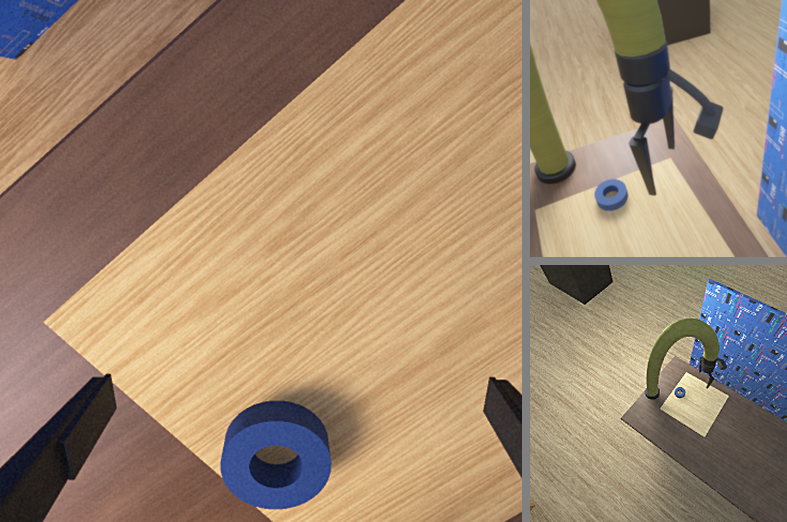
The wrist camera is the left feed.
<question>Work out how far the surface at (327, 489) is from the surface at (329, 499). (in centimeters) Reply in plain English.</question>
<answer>The estimated distance from the surface at (329, 499) to the surface at (327, 489) is 1.0cm.</answer>
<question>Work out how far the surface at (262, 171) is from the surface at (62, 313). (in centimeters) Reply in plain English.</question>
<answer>The estimated distance from the surface at (62, 313) to the surface at (262, 171) is 13.9cm.</answer>
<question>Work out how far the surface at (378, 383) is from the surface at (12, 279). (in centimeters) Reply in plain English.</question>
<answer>The estimated distance from the surface at (12, 279) to the surface at (378, 383) is 21.7cm.</answer>
